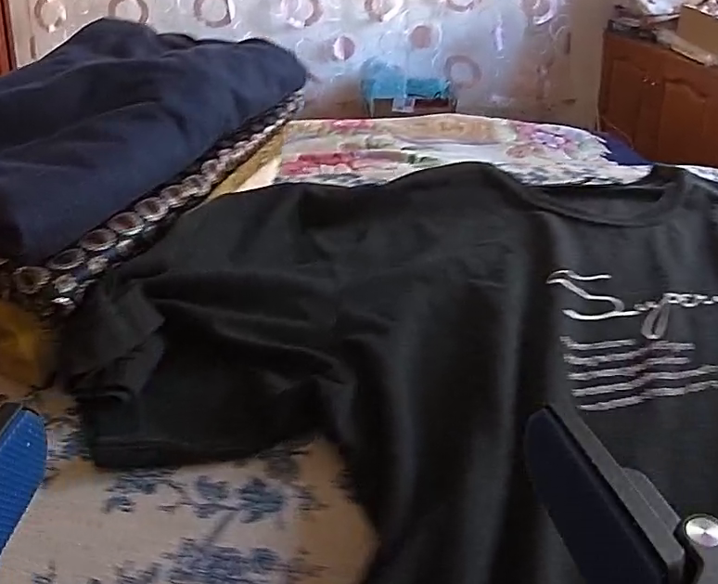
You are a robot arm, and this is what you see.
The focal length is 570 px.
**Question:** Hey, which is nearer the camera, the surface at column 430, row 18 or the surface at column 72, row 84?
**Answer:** the surface at column 72, row 84

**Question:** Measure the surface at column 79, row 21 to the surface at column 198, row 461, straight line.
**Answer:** 190.8 centimeters

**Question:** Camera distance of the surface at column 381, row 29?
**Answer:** 176.8 centimeters

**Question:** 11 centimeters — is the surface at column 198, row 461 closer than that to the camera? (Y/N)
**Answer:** N

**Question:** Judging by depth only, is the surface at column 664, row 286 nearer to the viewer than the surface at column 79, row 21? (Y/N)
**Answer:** Y

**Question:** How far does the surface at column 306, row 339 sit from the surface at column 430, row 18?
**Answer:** 180.0 centimeters

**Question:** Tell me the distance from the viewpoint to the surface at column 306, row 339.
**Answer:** 24.4 centimeters

